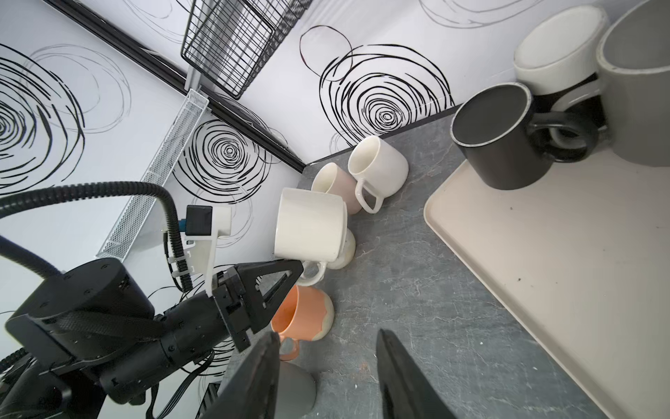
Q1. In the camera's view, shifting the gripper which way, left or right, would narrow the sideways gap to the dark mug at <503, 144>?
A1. right

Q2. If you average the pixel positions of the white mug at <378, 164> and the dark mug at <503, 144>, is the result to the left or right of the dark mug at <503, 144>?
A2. left

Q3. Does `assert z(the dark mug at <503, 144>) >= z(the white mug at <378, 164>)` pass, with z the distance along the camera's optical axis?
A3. no

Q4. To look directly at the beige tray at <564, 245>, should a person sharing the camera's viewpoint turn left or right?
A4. right

